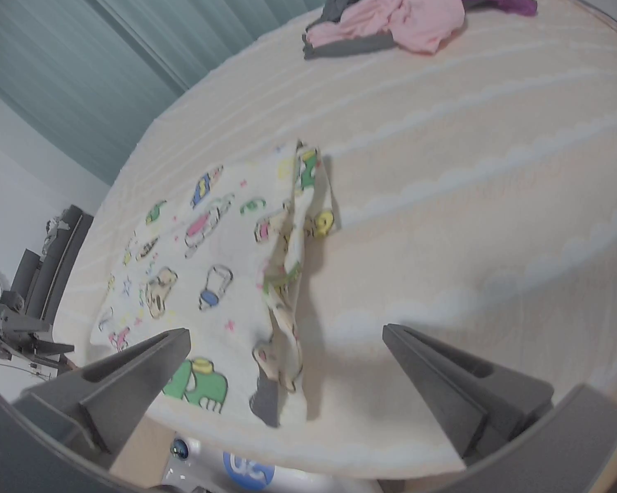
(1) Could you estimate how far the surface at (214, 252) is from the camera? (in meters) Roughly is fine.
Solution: 0.16
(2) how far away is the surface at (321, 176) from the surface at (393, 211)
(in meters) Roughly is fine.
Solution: 0.06
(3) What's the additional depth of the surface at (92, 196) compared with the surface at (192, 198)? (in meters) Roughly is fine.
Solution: 1.32
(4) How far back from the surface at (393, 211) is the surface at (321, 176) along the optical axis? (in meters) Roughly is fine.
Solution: 0.03
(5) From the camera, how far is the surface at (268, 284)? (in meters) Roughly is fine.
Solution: 0.13
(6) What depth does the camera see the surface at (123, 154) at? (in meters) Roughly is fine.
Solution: 1.47
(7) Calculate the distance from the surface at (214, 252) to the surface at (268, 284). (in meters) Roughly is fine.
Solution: 0.06
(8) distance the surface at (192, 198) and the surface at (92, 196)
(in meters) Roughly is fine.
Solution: 2.57
